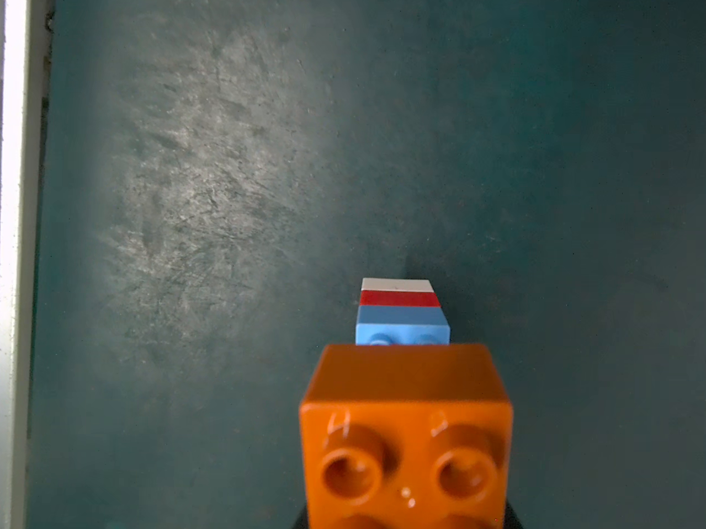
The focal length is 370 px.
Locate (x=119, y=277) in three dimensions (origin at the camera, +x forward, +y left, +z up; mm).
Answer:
(229, 133, -8)

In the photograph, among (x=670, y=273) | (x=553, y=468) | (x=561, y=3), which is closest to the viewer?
(x=561, y=3)

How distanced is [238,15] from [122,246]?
0.436ft

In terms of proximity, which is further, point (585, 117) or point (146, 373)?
point (146, 373)

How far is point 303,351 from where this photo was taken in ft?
0.763

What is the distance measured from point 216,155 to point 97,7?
0.274 ft

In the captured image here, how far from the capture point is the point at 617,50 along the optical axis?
0.645 ft

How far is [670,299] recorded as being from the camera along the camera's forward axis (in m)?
0.219

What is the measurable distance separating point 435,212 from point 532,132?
0.225 feet

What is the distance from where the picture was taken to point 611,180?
208mm

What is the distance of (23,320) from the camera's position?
23.2 cm

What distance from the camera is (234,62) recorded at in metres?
0.206

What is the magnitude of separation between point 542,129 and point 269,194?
0.158 metres

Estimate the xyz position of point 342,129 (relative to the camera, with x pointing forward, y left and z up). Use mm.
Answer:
(210, 4, 69)

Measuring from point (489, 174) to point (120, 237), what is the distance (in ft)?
0.697

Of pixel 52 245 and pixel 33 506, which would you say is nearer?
pixel 52 245

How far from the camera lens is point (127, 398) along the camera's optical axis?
24.2cm

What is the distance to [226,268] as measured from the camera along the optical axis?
22.5cm

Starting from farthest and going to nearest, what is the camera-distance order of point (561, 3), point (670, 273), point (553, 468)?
point (553, 468) → point (670, 273) → point (561, 3)

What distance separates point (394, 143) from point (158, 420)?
21.5 centimetres

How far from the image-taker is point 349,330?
0.752 feet

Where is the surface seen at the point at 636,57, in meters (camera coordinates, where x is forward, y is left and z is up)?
(0.197, -0.158, 0.107)

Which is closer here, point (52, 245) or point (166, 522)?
point (52, 245)
